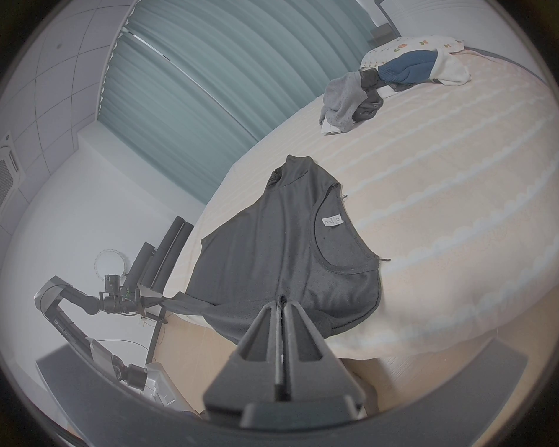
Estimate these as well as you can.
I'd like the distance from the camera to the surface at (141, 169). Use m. About 1.802 m.
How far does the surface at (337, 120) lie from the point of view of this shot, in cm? About 36.2 cm.
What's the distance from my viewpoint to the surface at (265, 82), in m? About 1.123 m.
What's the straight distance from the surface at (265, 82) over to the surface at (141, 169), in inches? About 86.6 in.
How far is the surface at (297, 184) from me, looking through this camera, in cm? About 38.8 cm.
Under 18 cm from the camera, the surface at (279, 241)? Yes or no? No.
